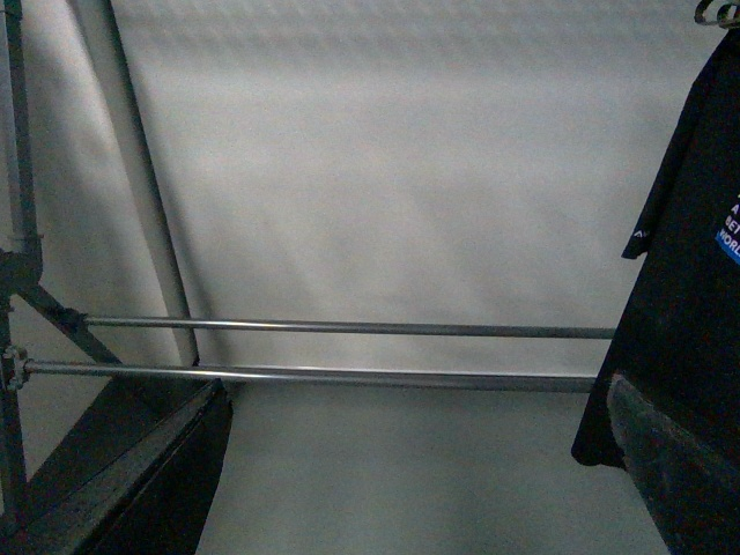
Seen from the camera, of the clothes at column 688, row 265 and the point at column 133, row 137 the further one is the point at column 133, row 137.
Comparing how far the point at column 710, row 90 and the point at column 643, row 467 are from the camera, the nearer is the point at column 643, row 467.
Comparing how far the point at column 150, row 221 and the point at column 26, row 372 are from the camera, the farther is the point at column 150, row 221.
Seen from the camera, the point at column 6, row 452 lies at a depth of 103.0 cm.
From the look of it, the point at column 111, row 28 is 113.5 cm from the camera.
